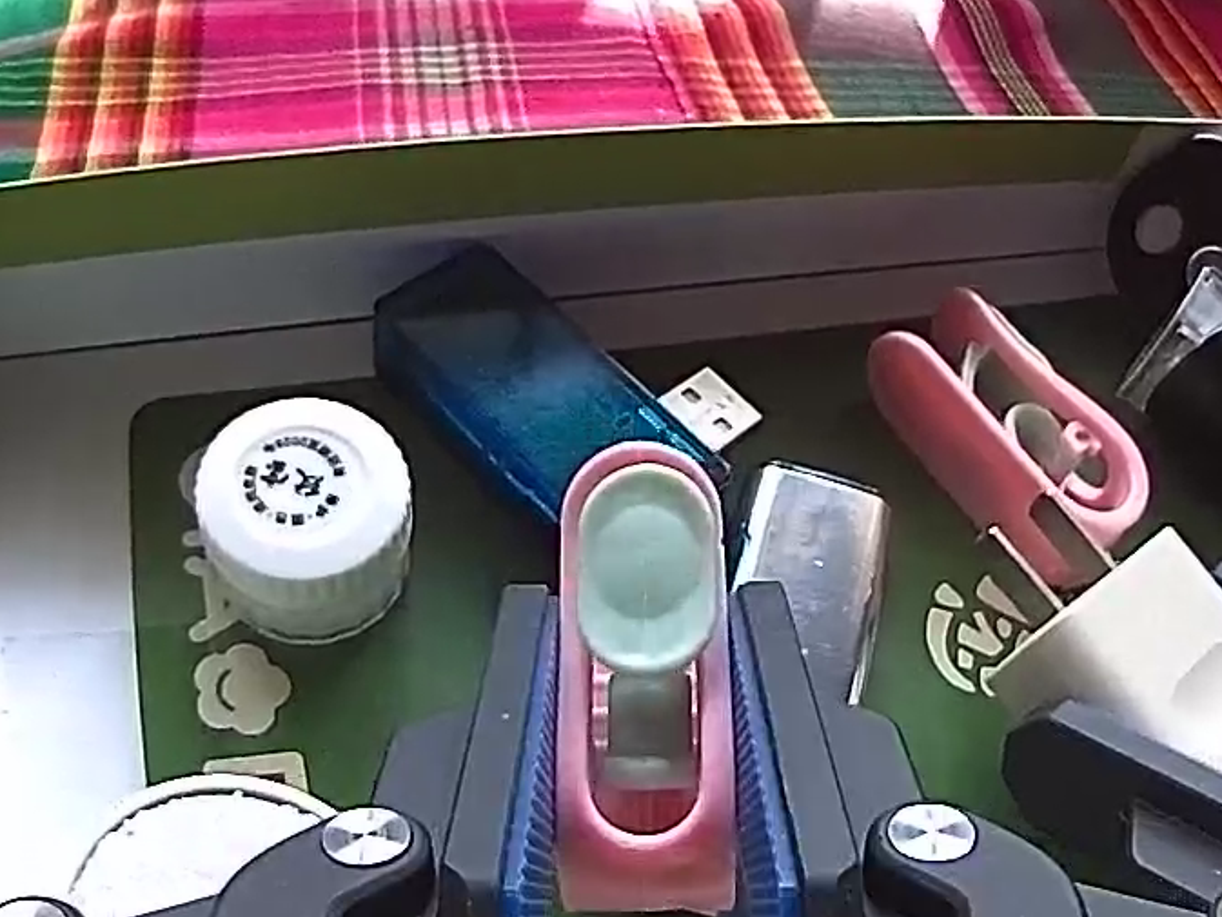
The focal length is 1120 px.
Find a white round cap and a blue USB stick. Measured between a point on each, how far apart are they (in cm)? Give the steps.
White round cap: pixel (304, 496), depth ≈ 13.0 cm
Blue USB stick: pixel (527, 378), depth ≈ 15.2 cm
Gap in the image plane ≈ 2.9 cm
Depth gap = 15.2 - 13.0 = 2.2 cm
Distance = sqrt(gap in the image plane^2 + depth gap^2) = sqrt(2.9^2 + 2.2^2) = 3.6 cm
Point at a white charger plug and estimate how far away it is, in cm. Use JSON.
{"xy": [1126, 641], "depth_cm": 12.8}
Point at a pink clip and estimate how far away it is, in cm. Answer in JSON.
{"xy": [1017, 423], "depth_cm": 16.6}
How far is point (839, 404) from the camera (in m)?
0.18
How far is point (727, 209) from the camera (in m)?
0.17
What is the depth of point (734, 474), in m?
0.17
